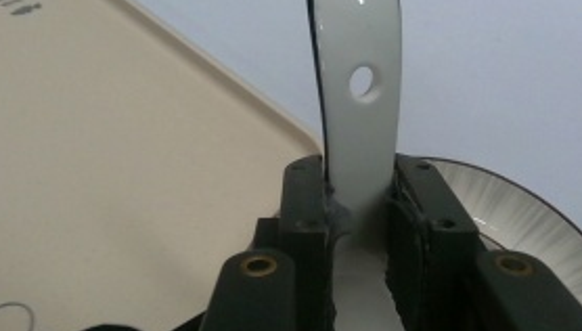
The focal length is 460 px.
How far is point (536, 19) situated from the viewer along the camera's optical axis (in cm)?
31.2

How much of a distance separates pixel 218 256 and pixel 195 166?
5.5cm

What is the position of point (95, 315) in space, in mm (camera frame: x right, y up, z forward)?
(-94, -72, 224)

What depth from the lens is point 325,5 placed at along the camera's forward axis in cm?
8.2

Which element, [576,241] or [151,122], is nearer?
[576,241]

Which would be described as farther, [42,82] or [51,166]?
[42,82]

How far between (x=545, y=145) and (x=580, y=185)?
0.030m

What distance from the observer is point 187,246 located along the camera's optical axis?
239mm

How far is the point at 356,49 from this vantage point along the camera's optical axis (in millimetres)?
85

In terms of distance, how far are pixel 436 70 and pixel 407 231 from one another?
0.771 ft

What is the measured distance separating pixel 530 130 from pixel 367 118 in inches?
8.78

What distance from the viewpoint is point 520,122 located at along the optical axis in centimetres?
27.3

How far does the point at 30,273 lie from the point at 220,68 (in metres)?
0.153

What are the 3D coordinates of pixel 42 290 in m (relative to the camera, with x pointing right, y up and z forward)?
(-0.122, -0.062, 0.231)

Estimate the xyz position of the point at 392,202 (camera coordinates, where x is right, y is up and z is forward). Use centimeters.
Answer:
(2.1, -0.8, 9.3)

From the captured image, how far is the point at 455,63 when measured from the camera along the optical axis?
29.6 cm

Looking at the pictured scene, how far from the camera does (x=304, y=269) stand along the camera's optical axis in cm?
7.7

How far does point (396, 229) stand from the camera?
0.298 feet

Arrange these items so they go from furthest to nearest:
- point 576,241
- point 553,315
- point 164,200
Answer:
point 164,200 > point 576,241 > point 553,315

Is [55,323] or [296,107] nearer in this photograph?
[55,323]

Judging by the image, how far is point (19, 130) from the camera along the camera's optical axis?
0.908ft

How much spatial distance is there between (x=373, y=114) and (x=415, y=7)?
264mm

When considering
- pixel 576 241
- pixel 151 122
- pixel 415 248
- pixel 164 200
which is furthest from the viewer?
pixel 151 122
